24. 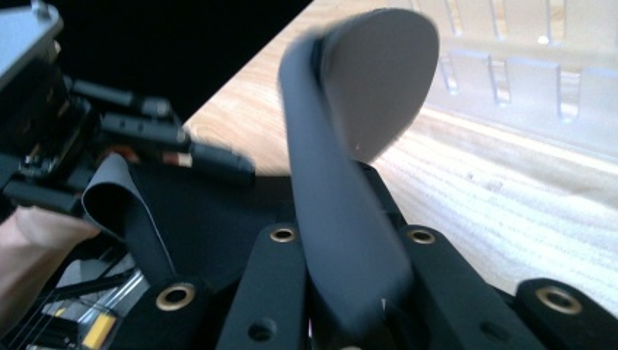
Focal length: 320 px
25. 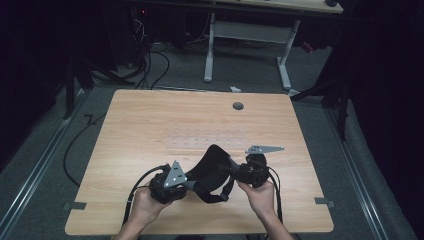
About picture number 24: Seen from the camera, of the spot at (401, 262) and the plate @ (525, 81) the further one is the plate @ (525, 81).
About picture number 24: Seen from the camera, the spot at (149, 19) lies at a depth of 68.3 centimetres.
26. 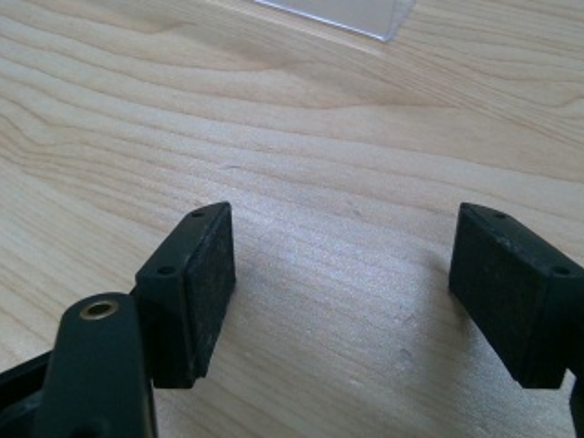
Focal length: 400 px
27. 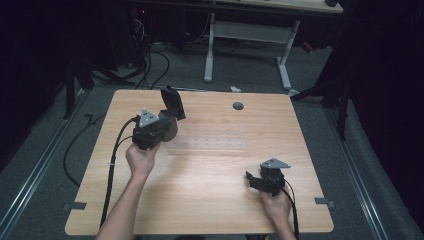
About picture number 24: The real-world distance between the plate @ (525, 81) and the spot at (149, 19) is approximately 74.0 centimetres.
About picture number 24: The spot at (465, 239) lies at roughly 20.6 centimetres from the camera.
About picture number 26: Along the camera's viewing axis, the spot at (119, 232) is 11.8 centimetres out.
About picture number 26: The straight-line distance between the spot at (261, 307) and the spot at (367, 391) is 3.3 centimetres.
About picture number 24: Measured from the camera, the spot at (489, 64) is 20.8 centimetres away.
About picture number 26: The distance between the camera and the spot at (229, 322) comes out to 10.3 centimetres.
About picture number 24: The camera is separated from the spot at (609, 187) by 18.5 centimetres.
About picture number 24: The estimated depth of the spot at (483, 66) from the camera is 21.0 centimetres.
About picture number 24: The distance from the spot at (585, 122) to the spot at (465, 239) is 9.8 centimetres.
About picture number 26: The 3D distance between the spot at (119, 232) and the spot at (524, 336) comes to 10.5 centimetres.
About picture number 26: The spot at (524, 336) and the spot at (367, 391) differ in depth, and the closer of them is the spot at (524, 336).
